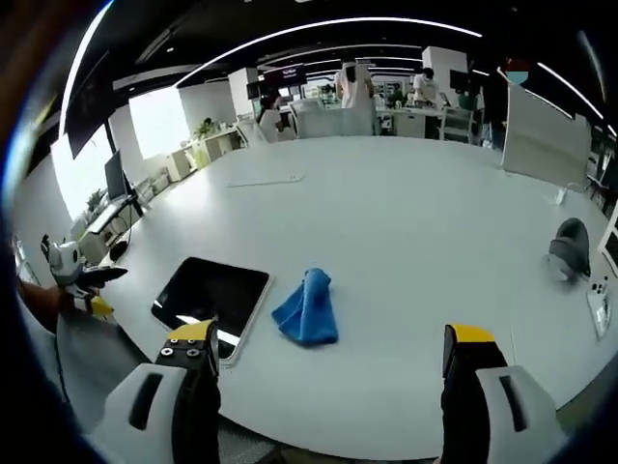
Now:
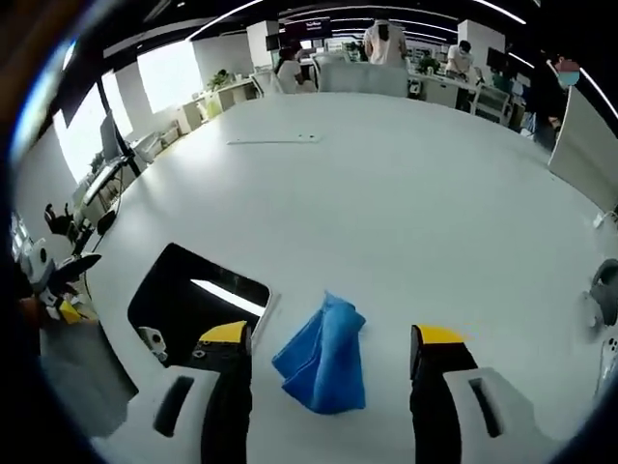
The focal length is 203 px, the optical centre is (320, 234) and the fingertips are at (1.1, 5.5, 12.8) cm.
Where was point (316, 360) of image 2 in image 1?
[300, 308]
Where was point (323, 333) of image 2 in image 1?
[304, 292]
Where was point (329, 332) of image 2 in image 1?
[308, 288]
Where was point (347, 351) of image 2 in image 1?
[321, 300]
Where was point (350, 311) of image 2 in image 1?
[320, 274]
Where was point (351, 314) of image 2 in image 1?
[321, 275]
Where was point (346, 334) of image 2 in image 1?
[319, 288]
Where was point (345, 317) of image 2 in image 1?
[317, 277]
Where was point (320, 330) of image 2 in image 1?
[303, 290]
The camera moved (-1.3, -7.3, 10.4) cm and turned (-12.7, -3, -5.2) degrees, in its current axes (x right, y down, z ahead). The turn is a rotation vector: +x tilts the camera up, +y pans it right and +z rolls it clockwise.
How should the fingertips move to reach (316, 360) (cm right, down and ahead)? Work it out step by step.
In image 1: (300, 308)
Lens distortion: too large to triangulate
Estimated depth ≈ 14.7 cm
Right of the camera ≈ -0.3 cm
Down from the camera ≈ 10.5 cm
From the fingertips = (right, down, depth) - fingertips = (-0.3, 10.5, 14.7) - (1.1, 5.5, 12.8) = (-1.4, 5.0, 1.9) cm
Between the fingers? no
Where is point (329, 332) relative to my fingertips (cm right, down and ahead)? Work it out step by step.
In image 1: (308, 288)
Lens distortion: too large to triangulate
Estimated depth ≈ 14.9 cm
Right of the camera ≈ 0.8 cm
Down from the camera ≈ 7.9 cm
From the fingertips = (right, down, depth) - fingertips = (0.8, 7.9, 14.9) - (1.1, 5.5, 12.8) = (-0.3, 2.4, 2.1) cm
Between the fingers? no
